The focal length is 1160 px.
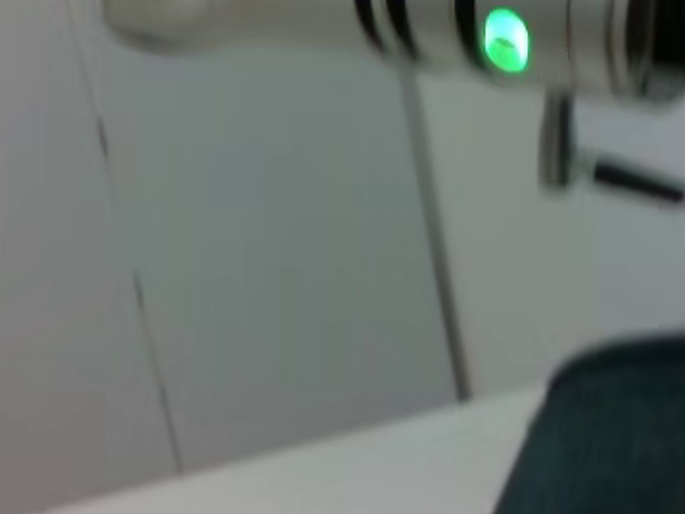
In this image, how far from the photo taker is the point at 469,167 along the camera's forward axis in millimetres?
1167

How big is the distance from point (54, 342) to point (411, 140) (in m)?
0.47

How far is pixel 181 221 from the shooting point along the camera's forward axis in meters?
1.32

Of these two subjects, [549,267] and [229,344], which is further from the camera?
[229,344]

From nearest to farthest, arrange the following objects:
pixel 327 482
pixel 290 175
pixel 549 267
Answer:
pixel 327 482 < pixel 549 267 < pixel 290 175

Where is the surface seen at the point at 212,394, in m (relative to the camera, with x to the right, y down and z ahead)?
(-0.155, 0.163, 1.386)

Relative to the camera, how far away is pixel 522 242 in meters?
1.08

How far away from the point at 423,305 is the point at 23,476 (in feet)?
1.71

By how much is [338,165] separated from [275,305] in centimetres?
18.1

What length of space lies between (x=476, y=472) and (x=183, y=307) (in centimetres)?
72.3

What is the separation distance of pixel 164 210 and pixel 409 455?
658 millimetres

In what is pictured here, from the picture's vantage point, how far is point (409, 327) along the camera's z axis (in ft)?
4.51

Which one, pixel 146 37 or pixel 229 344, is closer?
pixel 146 37

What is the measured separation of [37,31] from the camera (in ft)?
4.11

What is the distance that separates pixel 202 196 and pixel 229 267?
8.9 cm

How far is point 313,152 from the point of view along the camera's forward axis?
1317mm

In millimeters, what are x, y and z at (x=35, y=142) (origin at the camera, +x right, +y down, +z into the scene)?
(-336, -125, 1282)

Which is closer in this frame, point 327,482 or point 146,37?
point 146,37

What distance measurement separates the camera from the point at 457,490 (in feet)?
2.18

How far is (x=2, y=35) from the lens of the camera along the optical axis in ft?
4.10

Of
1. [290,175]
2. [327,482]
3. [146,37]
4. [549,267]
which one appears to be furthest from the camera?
[290,175]

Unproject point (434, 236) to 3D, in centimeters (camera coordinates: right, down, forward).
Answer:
(10.6, -2.3, 133.2)

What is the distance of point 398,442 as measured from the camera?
0.76 metres
